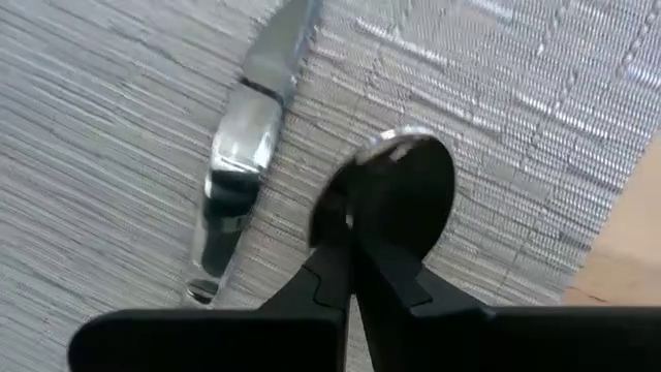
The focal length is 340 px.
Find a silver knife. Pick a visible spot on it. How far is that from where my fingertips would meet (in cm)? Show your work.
Where the fingertips would meet: pixel (361, 244), depth ≈ 10.9 cm
Silver knife: pixel (264, 89), depth ≈ 11.1 cm
Forward = object depth - fingertip depth = 11.1 - 10.9 = 0.2 cm
Right of the fingertips ≈ -3.2 cm
Down from the fingertips ≈ -5.1 cm
Straight-line distance = √(forward² + right² + down²) = √(0.2² + (-3.2)² + (-5.1)²) = 6.0 cm
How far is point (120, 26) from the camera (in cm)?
11.3
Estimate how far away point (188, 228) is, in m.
0.121
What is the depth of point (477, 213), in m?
0.110
